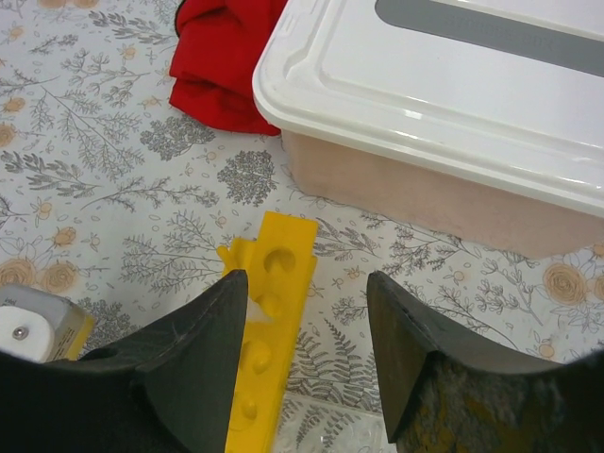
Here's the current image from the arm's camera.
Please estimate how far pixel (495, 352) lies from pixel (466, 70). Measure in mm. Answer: about 232 mm
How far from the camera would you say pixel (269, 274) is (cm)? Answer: about 27.4 cm
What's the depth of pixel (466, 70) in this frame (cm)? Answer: about 25.8 cm
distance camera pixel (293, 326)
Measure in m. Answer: about 0.261 m
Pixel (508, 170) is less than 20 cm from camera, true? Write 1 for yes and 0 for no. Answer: 0
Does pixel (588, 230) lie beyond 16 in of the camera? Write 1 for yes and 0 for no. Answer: 0
